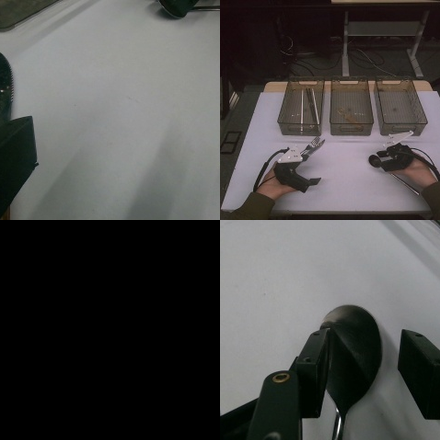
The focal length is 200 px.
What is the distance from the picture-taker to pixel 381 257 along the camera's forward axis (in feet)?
0.449

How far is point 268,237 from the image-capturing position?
0.521 feet

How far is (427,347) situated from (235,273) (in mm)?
138

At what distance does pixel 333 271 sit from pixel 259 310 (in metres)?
0.055

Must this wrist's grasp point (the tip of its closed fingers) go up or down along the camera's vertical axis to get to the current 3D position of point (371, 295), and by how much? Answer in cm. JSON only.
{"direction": "up", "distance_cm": 2.9}

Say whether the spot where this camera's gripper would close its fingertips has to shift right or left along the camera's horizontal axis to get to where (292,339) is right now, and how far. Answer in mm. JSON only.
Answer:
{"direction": "left", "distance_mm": 39}

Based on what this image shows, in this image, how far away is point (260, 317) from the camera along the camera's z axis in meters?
0.130

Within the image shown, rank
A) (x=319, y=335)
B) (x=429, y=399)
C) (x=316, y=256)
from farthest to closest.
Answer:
(x=316, y=256)
(x=319, y=335)
(x=429, y=399)

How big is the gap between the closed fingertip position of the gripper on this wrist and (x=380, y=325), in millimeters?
17

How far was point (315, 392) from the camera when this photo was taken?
6.7 centimetres

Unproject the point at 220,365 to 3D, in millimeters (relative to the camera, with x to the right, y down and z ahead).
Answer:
(-63, 21, 121)

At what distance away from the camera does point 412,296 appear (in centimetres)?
12.2

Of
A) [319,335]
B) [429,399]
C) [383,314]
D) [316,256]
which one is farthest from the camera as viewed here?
[316,256]

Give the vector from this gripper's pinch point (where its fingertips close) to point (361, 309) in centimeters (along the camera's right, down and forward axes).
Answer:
(0.2, -1.9, 0.9)

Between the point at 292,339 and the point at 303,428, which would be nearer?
the point at 303,428

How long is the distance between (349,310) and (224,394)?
8.3 cm

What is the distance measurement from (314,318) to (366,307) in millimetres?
33

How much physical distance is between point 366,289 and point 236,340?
3.41 inches

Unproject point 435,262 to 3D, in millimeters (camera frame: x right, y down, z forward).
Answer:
(71, -46, 129)

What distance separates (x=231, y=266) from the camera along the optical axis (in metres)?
0.152

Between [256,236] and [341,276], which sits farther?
[256,236]

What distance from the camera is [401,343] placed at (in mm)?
87

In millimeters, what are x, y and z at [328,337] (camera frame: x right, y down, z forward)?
(0, 3, 89)

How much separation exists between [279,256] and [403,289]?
0.092 meters

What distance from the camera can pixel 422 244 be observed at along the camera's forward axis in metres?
0.137

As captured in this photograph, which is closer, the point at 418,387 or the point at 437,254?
the point at 418,387

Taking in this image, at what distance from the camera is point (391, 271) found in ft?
0.429
